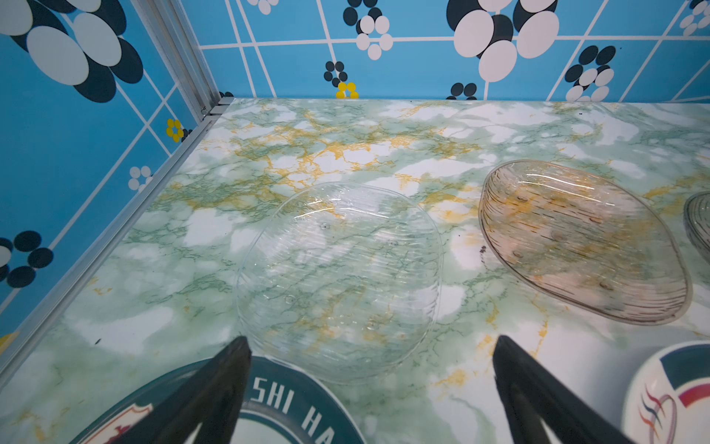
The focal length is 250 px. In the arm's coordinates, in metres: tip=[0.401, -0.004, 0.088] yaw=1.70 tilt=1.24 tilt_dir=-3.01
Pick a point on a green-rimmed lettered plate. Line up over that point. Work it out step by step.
Green-rimmed lettered plate: pixel (283, 403)
Where the gripper would land: (366, 393)
Gap right in the image ~ -0.050 m
Gap up in the image ~ -0.006 m
Image right, in the arm's axes = (cos(yaw), sin(yaw)) = (cos(1.70), sin(1.70)) = (-0.129, 0.992)
Image up, in the arm's axes = (-sin(yaw), cos(yaw)) = (-0.992, -0.129)
Move = gap right * image right + gap up * image up = -0.050 * (-0.129, 0.992) + (-0.006) * (-0.992, -0.129) = (0.012, -0.049) m
New position = tip + move = (0.401, -0.004) + (0.012, -0.049) = (0.413, -0.053) m
Distance to move = sqrt(0.012**2 + (-0.049)**2) = 0.050 m
Lined up to begin with (within 0.02 m)? 0.050 >= 0.02, so no
